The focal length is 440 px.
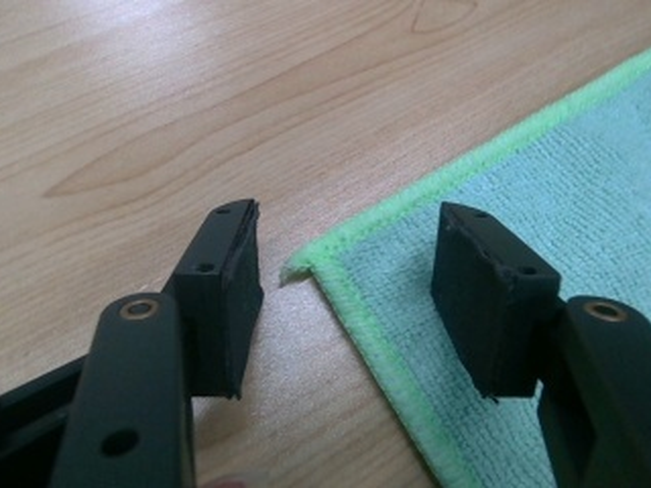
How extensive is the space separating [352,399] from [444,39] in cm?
12.3

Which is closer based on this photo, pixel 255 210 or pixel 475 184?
pixel 255 210

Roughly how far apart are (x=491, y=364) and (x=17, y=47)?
0.158 metres

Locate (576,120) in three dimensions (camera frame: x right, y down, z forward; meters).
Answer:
(0.081, -0.040, 0.142)

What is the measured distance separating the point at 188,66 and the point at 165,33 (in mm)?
16

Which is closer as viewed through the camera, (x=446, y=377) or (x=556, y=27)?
(x=446, y=377)

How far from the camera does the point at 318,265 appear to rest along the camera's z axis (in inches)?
4.42

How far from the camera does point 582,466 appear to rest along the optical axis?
0.199 ft

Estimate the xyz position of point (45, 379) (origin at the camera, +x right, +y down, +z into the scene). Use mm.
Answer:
(-42, 20, 65)

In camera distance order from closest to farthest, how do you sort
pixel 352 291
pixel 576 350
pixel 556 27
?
pixel 576 350, pixel 352 291, pixel 556 27

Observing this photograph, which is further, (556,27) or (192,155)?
(556,27)

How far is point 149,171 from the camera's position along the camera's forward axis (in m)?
0.119

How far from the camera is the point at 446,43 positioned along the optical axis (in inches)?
5.96

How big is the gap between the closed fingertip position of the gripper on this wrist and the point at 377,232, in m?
0.015

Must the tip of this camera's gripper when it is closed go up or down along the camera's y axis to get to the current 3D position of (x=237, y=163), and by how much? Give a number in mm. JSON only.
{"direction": "up", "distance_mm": 18}

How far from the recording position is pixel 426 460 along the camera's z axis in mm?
96

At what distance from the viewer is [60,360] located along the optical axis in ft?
0.319

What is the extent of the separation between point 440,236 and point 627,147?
8.8cm

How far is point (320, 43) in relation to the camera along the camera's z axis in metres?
0.146

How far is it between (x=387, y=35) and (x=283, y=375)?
0.117m

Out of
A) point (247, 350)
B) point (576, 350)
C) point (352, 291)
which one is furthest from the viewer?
point (352, 291)

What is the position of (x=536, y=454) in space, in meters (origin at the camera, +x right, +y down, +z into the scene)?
(0.042, 0.042, 0.089)

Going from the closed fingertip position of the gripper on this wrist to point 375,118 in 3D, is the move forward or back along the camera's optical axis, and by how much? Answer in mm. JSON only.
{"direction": "forward", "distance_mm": 27}

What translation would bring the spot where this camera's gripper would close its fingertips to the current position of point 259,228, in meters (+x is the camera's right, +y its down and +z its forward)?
(-0.021, 0.001, 0.008)

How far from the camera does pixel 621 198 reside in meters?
0.131

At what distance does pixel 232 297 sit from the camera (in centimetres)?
7.6

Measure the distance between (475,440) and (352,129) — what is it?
8.9 cm
